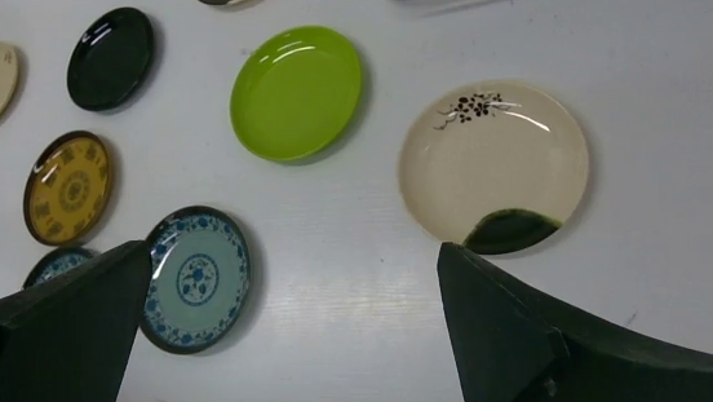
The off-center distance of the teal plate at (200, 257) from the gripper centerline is 11.1 cm to the left.
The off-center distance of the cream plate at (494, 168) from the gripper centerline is 16.0 cm to the right.
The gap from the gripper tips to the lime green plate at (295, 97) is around 40.5 cm.
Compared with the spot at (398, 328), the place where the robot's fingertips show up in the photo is higher.
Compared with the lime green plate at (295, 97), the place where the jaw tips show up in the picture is lower.
